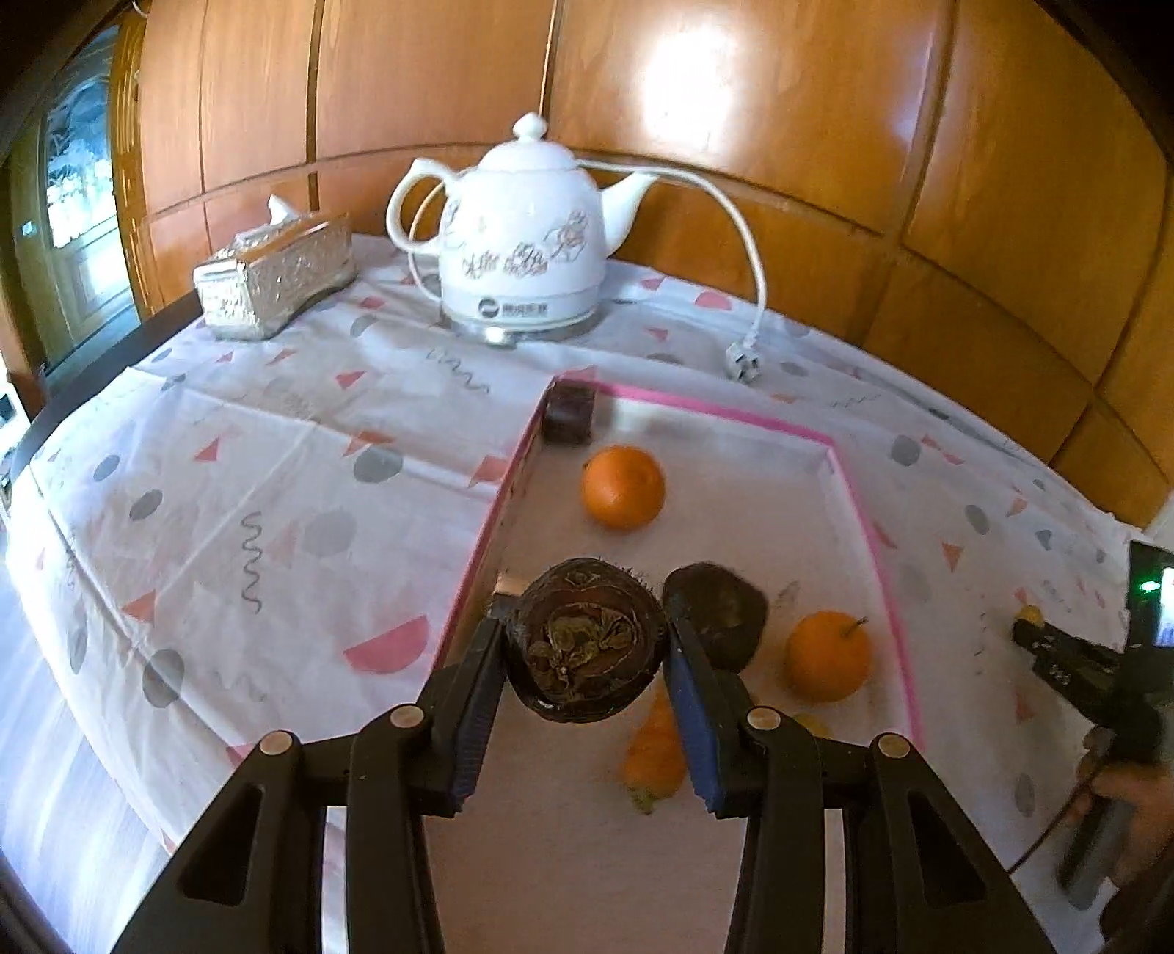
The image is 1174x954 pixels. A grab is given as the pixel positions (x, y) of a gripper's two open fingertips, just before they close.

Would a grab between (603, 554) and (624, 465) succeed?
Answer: Yes

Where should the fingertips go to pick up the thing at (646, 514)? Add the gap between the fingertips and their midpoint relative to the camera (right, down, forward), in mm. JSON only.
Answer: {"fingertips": [[552, 491], [688, 520]], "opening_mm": 69, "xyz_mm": [18, -2, 222]}

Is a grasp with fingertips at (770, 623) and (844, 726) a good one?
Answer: Yes

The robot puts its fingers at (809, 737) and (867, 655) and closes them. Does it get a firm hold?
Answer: No

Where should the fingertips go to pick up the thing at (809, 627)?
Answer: [[782, 621], [838, 721]]

